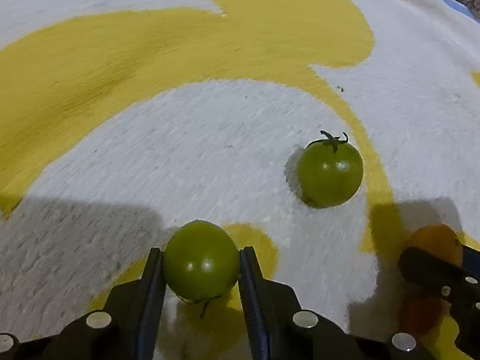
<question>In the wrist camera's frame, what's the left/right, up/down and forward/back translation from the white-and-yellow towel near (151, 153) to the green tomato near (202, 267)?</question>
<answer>right by 2.5 centimetres, down by 4.2 centimetres and back by 5.2 centimetres</answer>
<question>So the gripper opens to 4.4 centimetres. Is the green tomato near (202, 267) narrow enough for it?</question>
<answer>yes</answer>
